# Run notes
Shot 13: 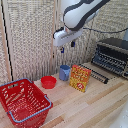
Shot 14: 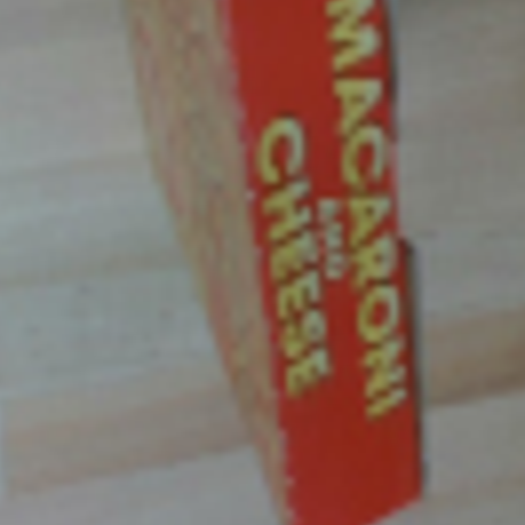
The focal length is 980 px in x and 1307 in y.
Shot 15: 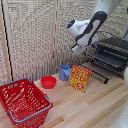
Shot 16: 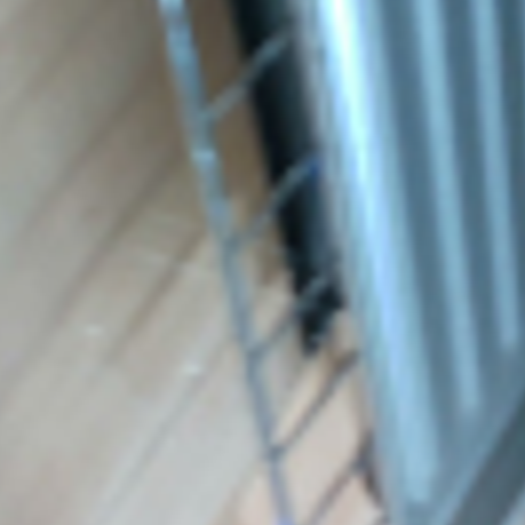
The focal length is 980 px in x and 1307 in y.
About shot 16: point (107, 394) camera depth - 316 millimetres
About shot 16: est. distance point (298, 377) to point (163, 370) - 75 millimetres
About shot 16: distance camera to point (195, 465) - 358 millimetres
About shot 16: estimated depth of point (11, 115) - 263 millimetres
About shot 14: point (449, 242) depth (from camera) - 427 millimetres
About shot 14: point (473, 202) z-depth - 424 millimetres
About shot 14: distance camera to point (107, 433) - 408 millimetres
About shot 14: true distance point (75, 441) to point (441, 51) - 189 millimetres
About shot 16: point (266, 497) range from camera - 402 millimetres
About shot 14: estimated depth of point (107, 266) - 382 millimetres
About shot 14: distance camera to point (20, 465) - 400 millimetres
